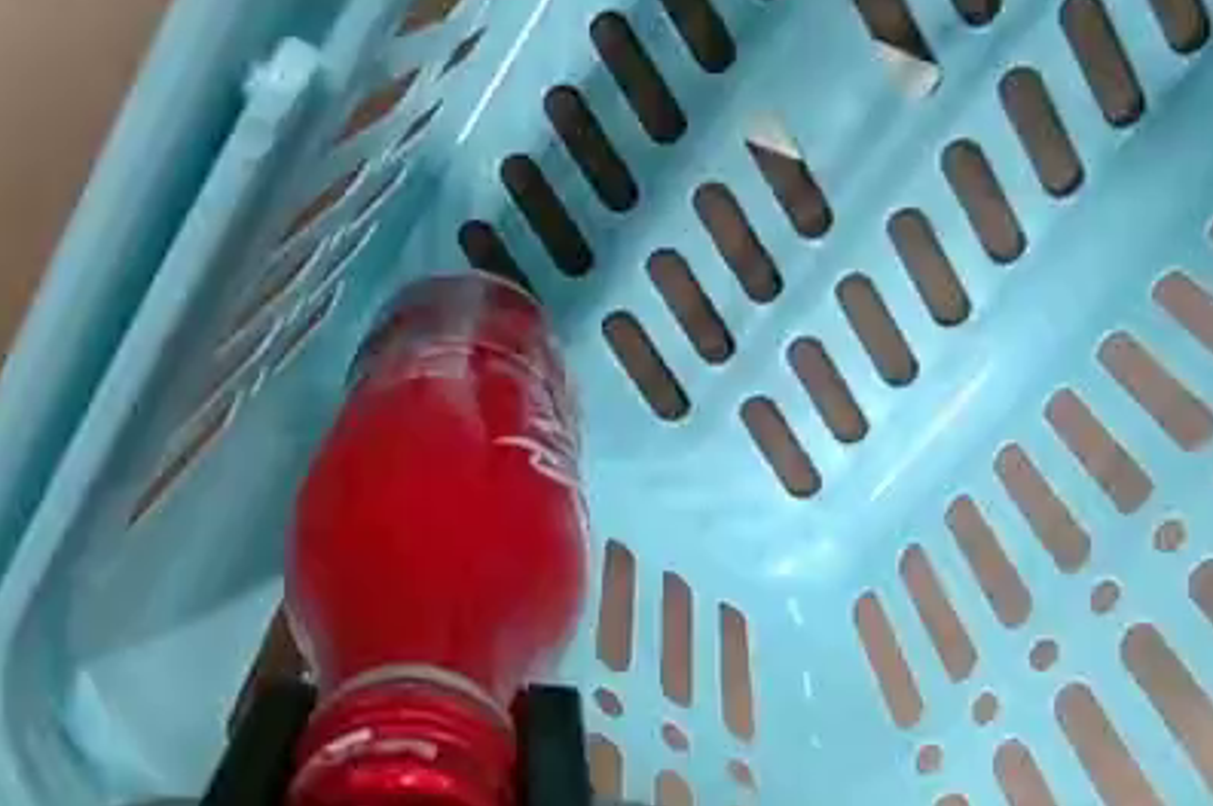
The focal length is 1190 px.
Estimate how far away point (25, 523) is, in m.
0.163
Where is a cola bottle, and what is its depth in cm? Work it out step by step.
Location: (435, 523)
Edge pixels: (287, 621), (575, 624)
Size in the image = √((575 - 287)² + (624 - 621)²) = 288 px
Real size ≈ 4.4 cm
Distance = focal length · real size / size in the image = 1190 · 4.4 / 288 = 18.2 cm
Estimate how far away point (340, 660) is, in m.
0.162
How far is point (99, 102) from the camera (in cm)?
32.4
